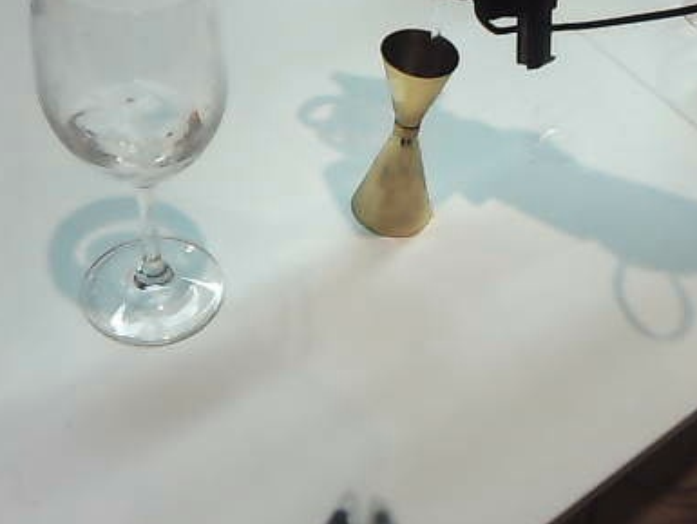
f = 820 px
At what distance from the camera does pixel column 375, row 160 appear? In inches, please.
Roughly 20.0 inches.
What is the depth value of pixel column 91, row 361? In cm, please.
Close to 44.3 centimeters.
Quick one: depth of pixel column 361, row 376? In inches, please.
Roughly 17.8 inches.
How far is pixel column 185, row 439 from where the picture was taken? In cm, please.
The camera is 42.1 centimeters from pixel column 185, row 439.
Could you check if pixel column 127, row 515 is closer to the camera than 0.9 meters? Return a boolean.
True
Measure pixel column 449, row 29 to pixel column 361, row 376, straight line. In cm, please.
34.8 centimeters or so.
